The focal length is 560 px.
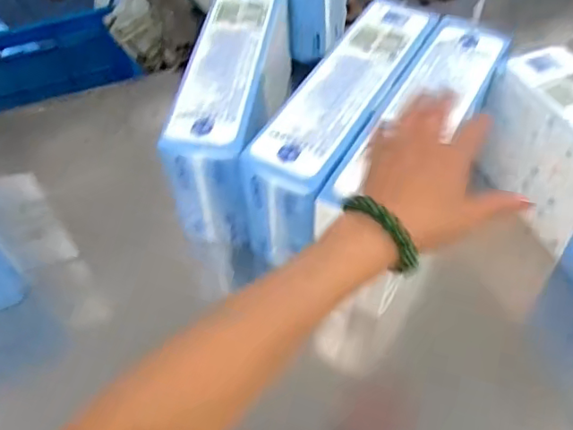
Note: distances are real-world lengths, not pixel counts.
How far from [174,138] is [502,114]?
0.372 metres

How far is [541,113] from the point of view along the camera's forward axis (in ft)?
1.925

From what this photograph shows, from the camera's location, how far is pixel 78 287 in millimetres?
675

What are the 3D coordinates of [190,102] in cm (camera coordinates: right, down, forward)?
(-10.3, -11.9, 59.7)

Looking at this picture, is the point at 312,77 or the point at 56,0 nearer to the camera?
the point at 312,77

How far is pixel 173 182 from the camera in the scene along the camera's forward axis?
0.596 metres

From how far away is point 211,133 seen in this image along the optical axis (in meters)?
0.574

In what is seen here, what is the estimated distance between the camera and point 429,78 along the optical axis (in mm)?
617

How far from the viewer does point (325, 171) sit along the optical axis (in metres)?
0.541

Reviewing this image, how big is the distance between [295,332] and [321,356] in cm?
35.2

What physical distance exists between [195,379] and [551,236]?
1.568 feet

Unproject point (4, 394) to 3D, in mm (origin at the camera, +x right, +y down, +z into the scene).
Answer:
(-300, 191, 595)

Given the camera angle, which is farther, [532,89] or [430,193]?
[532,89]

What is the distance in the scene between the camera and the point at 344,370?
69.6 centimetres

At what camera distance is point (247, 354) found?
13.25 inches

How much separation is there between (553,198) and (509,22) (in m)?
1.041

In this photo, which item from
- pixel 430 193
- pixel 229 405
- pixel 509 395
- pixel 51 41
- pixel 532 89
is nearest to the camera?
pixel 229 405

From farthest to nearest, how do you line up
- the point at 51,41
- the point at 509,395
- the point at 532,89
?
1. the point at 51,41
2. the point at 509,395
3. the point at 532,89

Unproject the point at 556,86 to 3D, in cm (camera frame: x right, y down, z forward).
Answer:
(28.5, -13.6, 59.5)

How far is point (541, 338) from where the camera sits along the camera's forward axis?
68.1 centimetres

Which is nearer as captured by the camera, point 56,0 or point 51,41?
point 51,41

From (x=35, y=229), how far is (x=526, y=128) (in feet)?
1.798

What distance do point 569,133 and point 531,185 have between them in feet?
0.296
